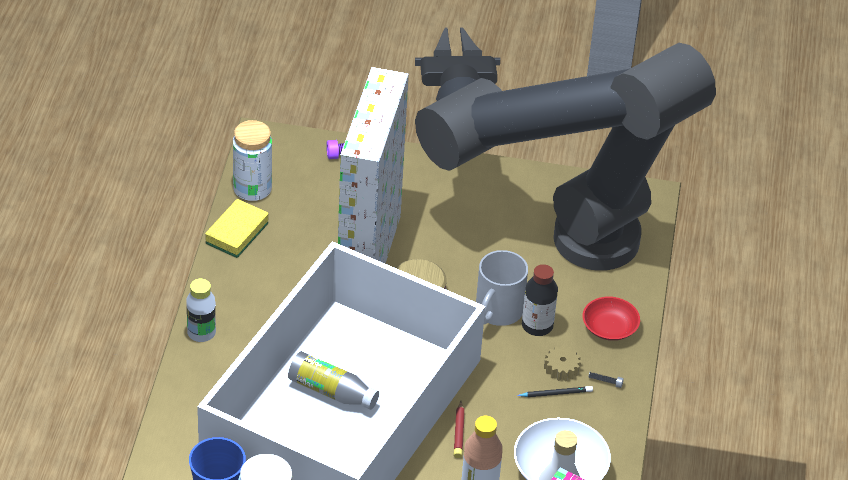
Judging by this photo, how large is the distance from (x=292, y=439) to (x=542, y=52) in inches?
88.25

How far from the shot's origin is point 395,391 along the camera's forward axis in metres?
3.628

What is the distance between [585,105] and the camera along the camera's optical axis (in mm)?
3575

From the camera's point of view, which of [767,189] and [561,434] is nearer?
[561,434]

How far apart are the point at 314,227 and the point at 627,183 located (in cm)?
51.5

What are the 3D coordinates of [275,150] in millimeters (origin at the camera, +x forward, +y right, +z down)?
(3985, -242, -146)

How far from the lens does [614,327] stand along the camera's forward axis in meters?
3.739

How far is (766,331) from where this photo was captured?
5042mm

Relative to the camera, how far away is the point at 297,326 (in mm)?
3653

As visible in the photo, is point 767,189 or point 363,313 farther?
point 767,189

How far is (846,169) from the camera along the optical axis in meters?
5.397

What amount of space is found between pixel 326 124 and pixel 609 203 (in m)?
1.760

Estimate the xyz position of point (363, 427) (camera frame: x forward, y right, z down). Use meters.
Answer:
(3.576, -0.089, 0.274)

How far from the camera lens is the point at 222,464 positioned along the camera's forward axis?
346.3cm

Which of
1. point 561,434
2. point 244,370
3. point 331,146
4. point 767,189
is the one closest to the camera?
point 561,434

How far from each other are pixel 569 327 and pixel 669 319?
1.344 meters

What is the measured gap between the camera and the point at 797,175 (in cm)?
537.6
